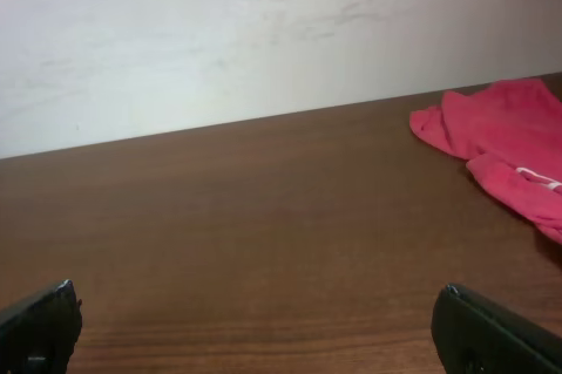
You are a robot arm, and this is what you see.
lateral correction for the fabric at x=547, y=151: right
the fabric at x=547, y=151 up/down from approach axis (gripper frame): 83 mm down
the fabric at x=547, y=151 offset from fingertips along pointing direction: 294 mm
